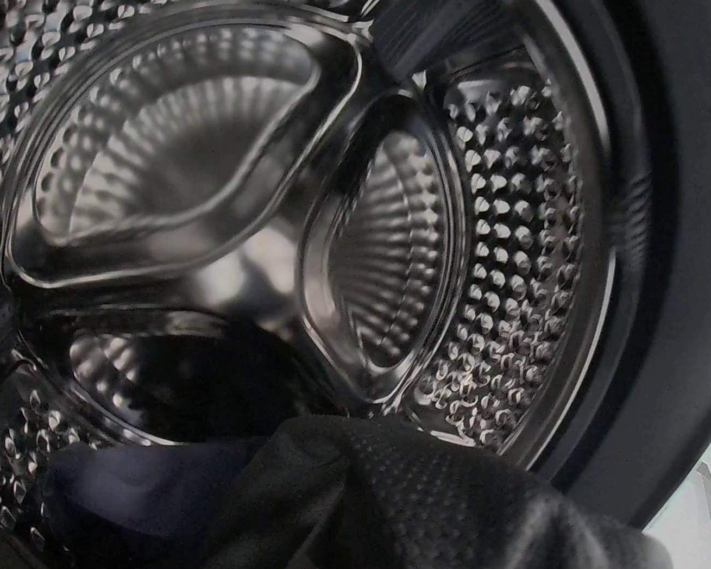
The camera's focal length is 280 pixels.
Query: What's the length of the vector from the point at <271, 120> to the point at <202, 174>? (Unit: centimetres) Tell me briefly.
Result: Just about 7.2 cm.
Query: Quick check: how far is the point at <163, 229> from the point at <205, 289>? (Unit: centimetres) Tell me briefly.
Result: Roughly 6.0 cm.
Query: For this image, determine the depth of the point at <202, 174>. (Unit: centimetres) Tell me briefly.
Result: Estimated at 20.9 cm.
Query: At what distance from the camera does the point at <205, 289> appear? (Unit: centimetres) Answer in a sentence.
Result: Its depth is about 22.9 cm.
Query: Please give distance of the point at <309, 112> from the point at <282, 197>. (Unit: centimetres) Tell me briefly.
Result: 8.1 cm
Query: How far from the camera would you say the point at <318, 110> is? (Unit: centimetres) Answer in a sentence.
Result: Its depth is about 23.3 cm.
Query: From the camera, how far is the point at <271, 120>? (Unit: centimetres) Tell me briefly.
Result: 22.2 cm.
Query: The point at <309, 112> is less than 10 cm from camera, true?
Result: no
